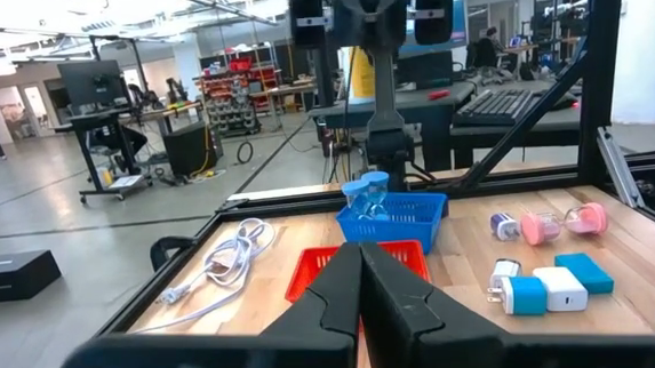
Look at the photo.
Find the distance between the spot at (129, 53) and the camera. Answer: 5.01 m.
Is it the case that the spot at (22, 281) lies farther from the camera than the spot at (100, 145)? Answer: No.
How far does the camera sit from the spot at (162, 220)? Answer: 3.24 m.
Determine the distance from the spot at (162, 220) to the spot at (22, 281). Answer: 1.11 m.
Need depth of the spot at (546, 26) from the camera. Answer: 4.39 m.
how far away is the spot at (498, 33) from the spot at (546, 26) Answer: 0.54 m.
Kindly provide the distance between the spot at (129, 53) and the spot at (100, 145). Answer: 1.65 m.
